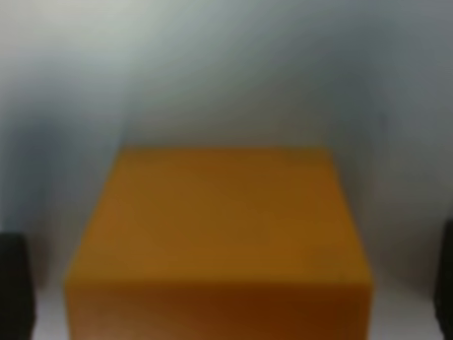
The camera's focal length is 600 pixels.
What depth would a depth sensor at the camera report for the orange block at (210, 243)? Give it in centimeters. Round it. Say it as you would aloud. -> nine centimetres
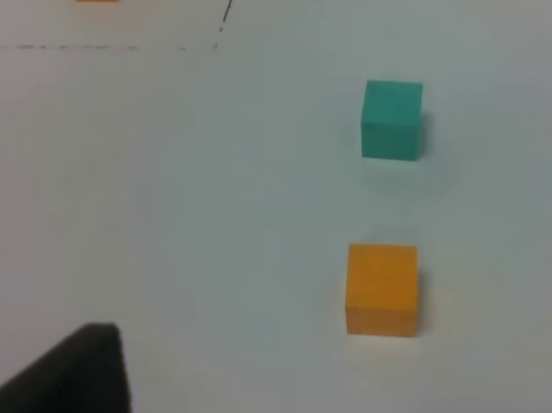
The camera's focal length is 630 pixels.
What depth would a depth sensor at the camera report for the teal cube at (391, 106)? Give it in centimeters. Round it. Say it as you would aloud. -> forty-four centimetres
